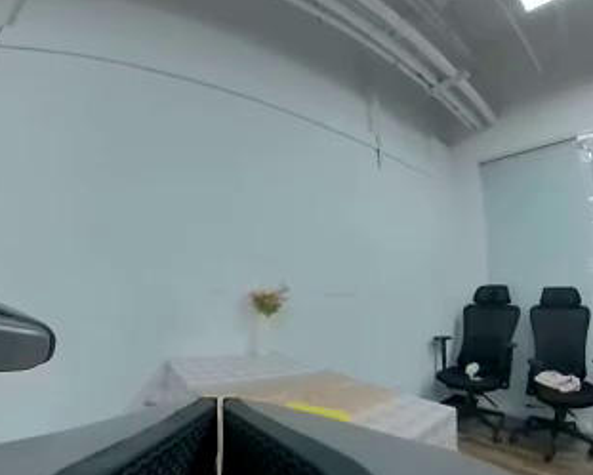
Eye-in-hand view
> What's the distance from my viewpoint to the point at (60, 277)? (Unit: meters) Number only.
0.874
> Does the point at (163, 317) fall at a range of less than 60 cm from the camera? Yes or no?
No
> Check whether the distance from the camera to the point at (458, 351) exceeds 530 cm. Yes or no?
No
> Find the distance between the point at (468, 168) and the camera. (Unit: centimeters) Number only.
281.1
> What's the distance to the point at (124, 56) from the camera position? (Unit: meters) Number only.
1.125
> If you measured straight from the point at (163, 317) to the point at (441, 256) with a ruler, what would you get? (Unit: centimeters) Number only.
235.4
